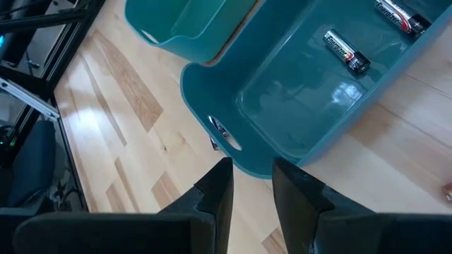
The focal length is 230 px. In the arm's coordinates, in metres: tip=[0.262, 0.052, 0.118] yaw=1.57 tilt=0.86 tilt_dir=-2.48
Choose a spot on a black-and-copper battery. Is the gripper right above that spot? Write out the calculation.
Black-and-copper battery: at (350, 56)
Going straight down, the gripper lands at: (319, 181)
Error right in the image ~ 0.041 m
Error up in the image ~ 0.106 m
Image right, in the arm's axes = (cos(yaw), sin(yaw)) = (cos(1.57), sin(1.57)) = (0.001, 1.000)
Image up, in the arm's axes = (-sin(yaw), cos(yaw)) = (-1.000, 0.001)
Move = error right * image right + error up * image up = 0.041 * (0.001, 1.000) + 0.106 * (-1.000, 0.001) = (-0.106, 0.041) m
New position = tip + move = (0.262, 0.052) + (-0.106, 0.041) = (0.156, 0.093) m
Length of the move = sqrt((-0.106)**2 + 0.041**2) = 0.114 m
Lined up (within 0.02 m)? 0.114 >= 0.02, so no
